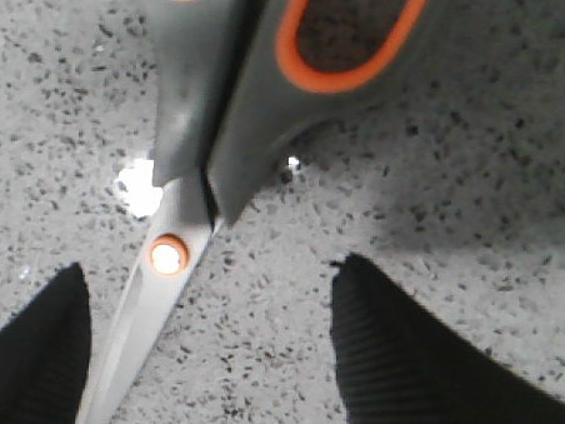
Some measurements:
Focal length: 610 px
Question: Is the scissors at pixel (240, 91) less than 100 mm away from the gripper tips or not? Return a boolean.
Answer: true

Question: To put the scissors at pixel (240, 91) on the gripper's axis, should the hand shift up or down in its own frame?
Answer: up

